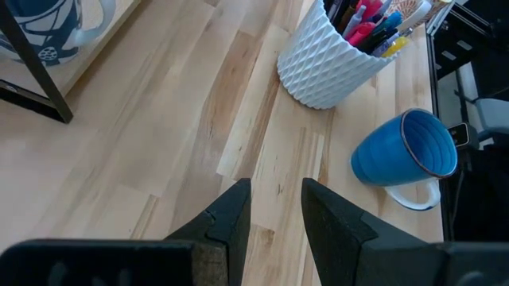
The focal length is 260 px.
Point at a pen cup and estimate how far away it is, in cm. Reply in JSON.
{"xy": [324, 67], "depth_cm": 31.2}
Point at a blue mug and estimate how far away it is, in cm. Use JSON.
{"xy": [406, 155], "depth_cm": 28.2}
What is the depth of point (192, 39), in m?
0.36
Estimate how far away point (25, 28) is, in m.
0.18
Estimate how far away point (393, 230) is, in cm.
6.3
